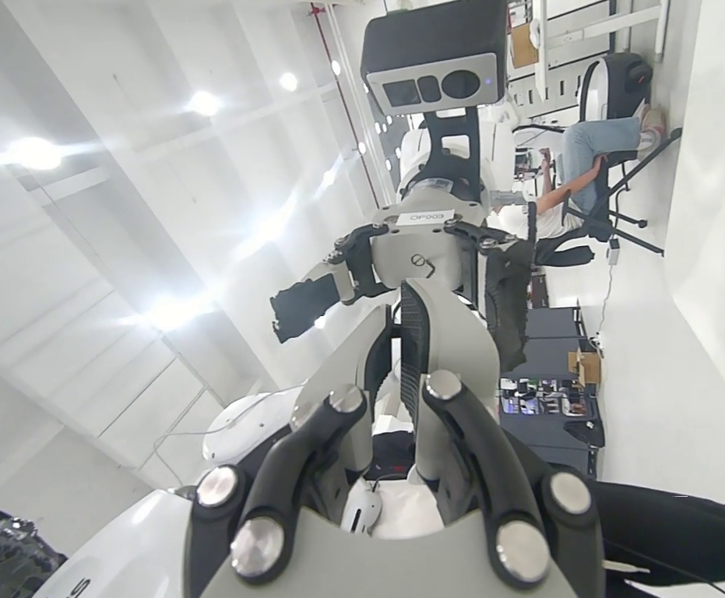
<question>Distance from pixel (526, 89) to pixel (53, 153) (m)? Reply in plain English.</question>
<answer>Roughly 3.59 metres in a straight line.</answer>
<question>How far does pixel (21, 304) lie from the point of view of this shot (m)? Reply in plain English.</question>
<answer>I'd say 2.57 metres.</answer>
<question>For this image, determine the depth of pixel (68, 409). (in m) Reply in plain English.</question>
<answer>2.78 metres from the camera.</answer>
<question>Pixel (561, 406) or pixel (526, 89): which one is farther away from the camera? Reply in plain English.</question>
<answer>That would be pixel (561, 406).</answer>
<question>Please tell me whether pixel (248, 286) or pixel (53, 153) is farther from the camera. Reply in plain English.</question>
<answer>I'd go with pixel (248, 286).</answer>
